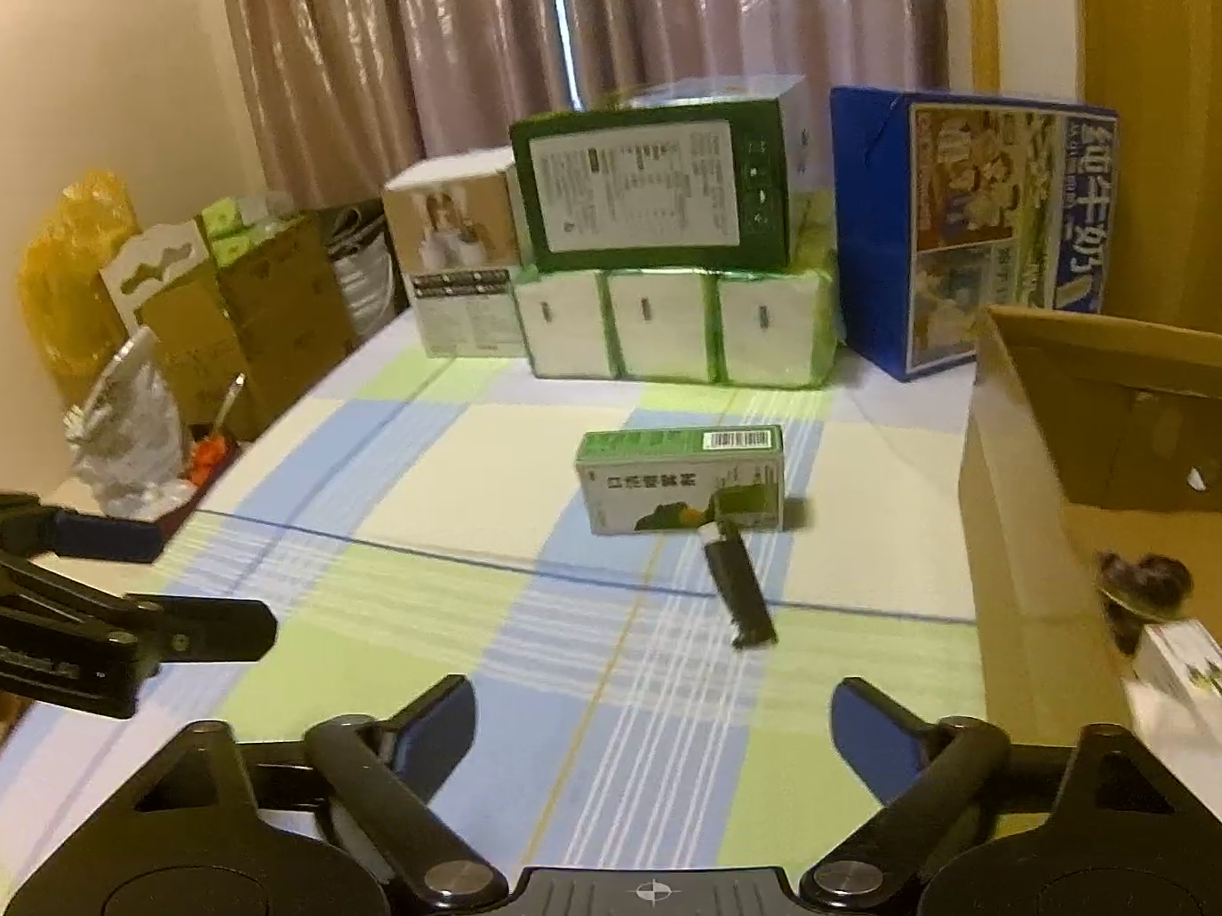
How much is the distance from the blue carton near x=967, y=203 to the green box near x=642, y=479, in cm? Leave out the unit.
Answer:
33.0
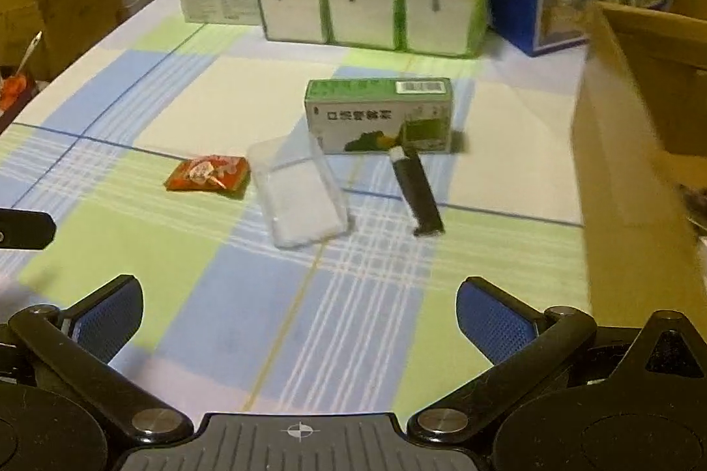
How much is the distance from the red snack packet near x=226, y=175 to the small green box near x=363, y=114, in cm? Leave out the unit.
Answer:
12.1
